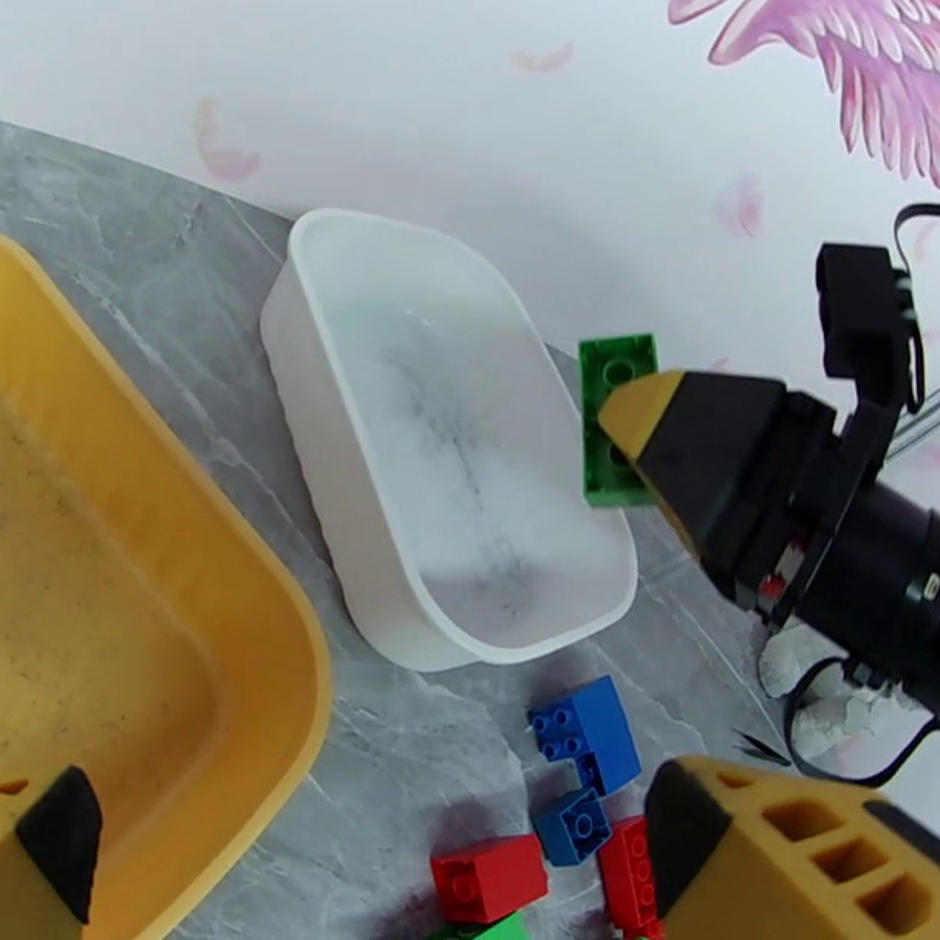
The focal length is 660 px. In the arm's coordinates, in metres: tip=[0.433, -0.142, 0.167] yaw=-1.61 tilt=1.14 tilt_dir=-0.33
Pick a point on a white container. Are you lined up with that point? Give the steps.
White container: at (309, 385)
Spot straight below the gripper: (155, 819)
Error right in the picture ≈ 0.036 m
Error up in the picture ≈ 0.189 m
Picture right, in the arm's axes = (cos(yaw), sin(yaw)) = (cos(-1.61), sin(-1.61)) = (-0.039, -0.999)
Picture up, in the arm's axes = (-sin(yaw), cos(yaw)) = (0.999, -0.039)
Move = error right · picture right + error up · picture up = 0.036 · (-0.039, -0.999) + 0.189 · (0.999, -0.039) = (0.187, -0.043) m
New position = tip + move = (0.433, -0.142) + (0.187, -0.043) = (0.620, -0.185) m
Length of the move = √(0.187² + (-0.043)²) = 0.192 m
Lined up (within 0.02 m)? 0.192 ≥ 0.02, so no
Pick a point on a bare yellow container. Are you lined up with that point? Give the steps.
Bare yellow container: at (286, 620)
Spot straight below the gripper: (155, 819)
Error right in the picture ≈ 0.026 m
Error up in the picture ≈ 0.069 m
Picture right, in the arm's axes = (cos(yaw), sin(yaw)) = (cos(-1.61), sin(-1.61)) = (-0.039, -0.999)
Picture up, in the arm's axes = (-sin(yaw), cos(yaw)) = (0.999, -0.039)
Move = error right · picture right + error up · picture up = 0.026 · (-0.039, -0.999) + 0.069 · (0.999, -0.039) = (0.068, -0.029) m
New position = tip + move = (0.433, -0.142) + (0.068, -0.029) = (0.501, -0.171) m
Length of the move = √(0.068² + (-0.029)²) = 0.074 m
Lined up (within 0.02 m)? 0.074 ≥ 0.02, so no
